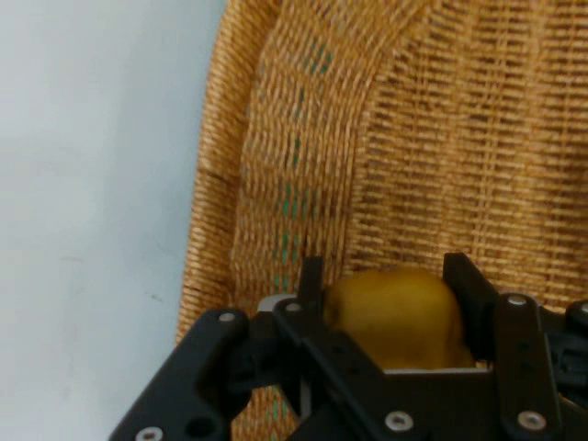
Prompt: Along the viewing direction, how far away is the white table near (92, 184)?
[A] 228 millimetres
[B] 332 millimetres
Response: B

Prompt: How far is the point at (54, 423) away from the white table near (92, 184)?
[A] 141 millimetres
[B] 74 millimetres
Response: A

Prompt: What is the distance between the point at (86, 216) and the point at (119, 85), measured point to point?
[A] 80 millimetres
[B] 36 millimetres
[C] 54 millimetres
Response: A

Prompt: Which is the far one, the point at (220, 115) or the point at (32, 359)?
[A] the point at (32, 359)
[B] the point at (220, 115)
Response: A

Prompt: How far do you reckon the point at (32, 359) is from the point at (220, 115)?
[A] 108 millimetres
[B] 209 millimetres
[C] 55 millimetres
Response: B

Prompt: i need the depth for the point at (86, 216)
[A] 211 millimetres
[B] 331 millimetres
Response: B

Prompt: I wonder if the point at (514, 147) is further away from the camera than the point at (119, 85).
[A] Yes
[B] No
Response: B

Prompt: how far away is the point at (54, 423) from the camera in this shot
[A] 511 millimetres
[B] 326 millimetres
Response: B

